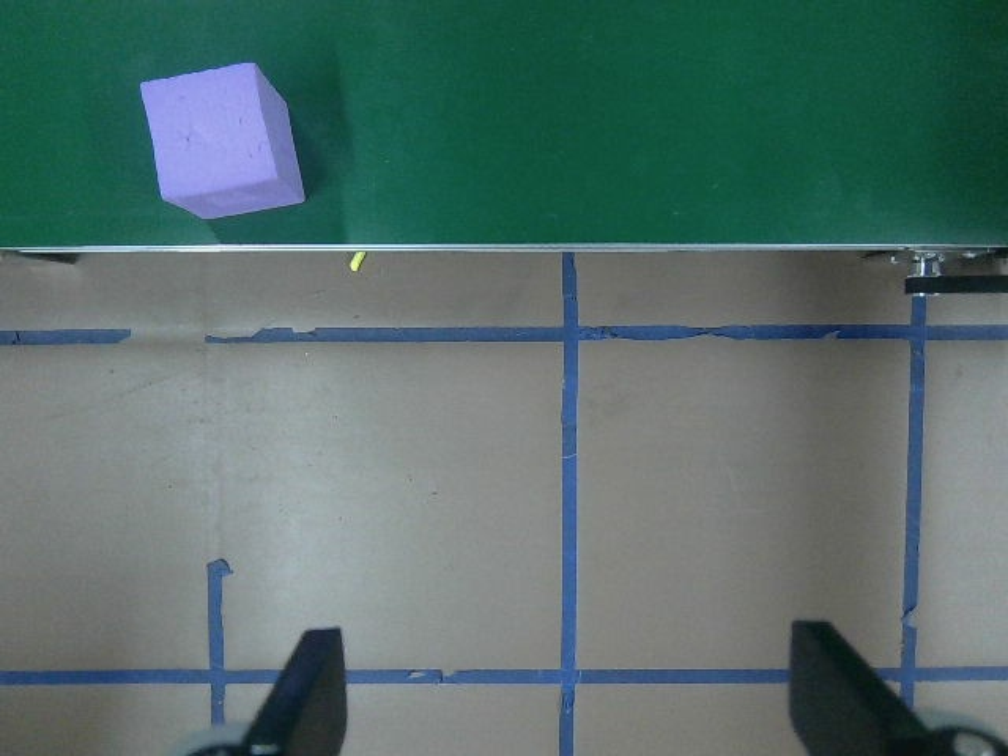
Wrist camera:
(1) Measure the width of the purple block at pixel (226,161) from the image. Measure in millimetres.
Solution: Just about 72 mm.
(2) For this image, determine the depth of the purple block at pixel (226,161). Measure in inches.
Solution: Somewhere near 14.5 in.
